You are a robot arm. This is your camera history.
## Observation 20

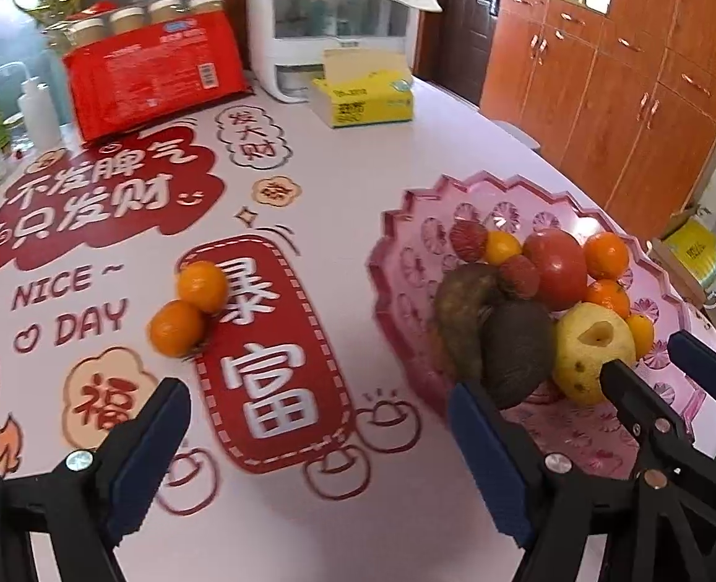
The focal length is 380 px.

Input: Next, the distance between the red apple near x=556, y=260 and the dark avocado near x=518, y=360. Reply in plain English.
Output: The vector from the red apple near x=556, y=260 to the dark avocado near x=518, y=360 has a length of 97 millimetres.
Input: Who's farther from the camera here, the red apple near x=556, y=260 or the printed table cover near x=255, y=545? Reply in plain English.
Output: Looking at the red apple near x=556, y=260 and the printed table cover near x=255, y=545, the one further back is the red apple.
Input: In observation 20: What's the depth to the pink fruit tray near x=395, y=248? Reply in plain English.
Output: The distance from the camera to the pink fruit tray near x=395, y=248 is 251 millimetres.
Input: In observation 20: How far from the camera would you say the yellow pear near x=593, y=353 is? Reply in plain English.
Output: Measured from the camera, the yellow pear near x=593, y=353 is 214 millimetres away.
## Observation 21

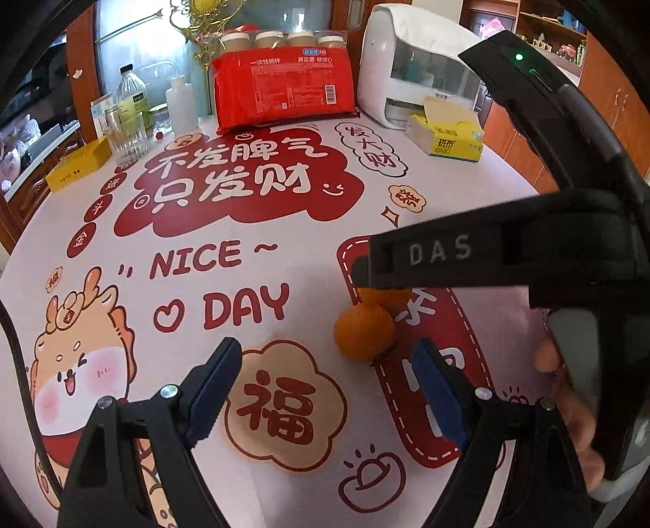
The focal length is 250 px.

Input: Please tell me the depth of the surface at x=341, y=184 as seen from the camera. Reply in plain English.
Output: In this image, the depth of the surface at x=341, y=184 is roughly 293 millimetres.
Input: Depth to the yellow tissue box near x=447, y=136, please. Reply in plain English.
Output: Seen from the camera, the yellow tissue box near x=447, y=136 lies at a depth of 352 millimetres.
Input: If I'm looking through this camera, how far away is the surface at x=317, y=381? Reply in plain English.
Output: From the viewpoint of this photo, the surface at x=317, y=381 is 155 millimetres away.
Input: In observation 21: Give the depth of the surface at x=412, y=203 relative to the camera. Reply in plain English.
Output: The surface at x=412, y=203 is at a depth of 283 millimetres.
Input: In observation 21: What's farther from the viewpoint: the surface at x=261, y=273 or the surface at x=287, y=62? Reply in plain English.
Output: Checking the surface at x=261, y=273 against the surface at x=287, y=62, the farther from the camera turns out to be the surface at x=287, y=62.
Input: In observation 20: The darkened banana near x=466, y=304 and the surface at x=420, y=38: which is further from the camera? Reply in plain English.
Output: Of the darkened banana near x=466, y=304 and the surface at x=420, y=38, the one farther from the camera is the surface at x=420, y=38.
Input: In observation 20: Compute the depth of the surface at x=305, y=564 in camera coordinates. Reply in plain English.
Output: The estimated depth of the surface at x=305, y=564 from the camera is 169 millimetres.
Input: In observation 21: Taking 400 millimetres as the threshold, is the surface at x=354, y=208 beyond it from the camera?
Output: No
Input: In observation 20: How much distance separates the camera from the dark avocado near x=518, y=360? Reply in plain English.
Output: The z-distance from the camera to the dark avocado near x=518, y=360 is 213 millimetres.
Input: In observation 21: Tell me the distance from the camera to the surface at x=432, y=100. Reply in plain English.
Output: The surface at x=432, y=100 is at a depth of 363 millimetres.
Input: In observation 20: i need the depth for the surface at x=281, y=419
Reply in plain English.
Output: The z-distance from the camera to the surface at x=281, y=419 is 227 millimetres.
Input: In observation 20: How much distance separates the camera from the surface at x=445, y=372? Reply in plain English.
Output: The distance from the camera to the surface at x=445, y=372 is 215 millimetres.
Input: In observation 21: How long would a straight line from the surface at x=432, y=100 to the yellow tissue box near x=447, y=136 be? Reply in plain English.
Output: The direct distance between the surface at x=432, y=100 and the yellow tissue box near x=447, y=136 works out to 96 millimetres.
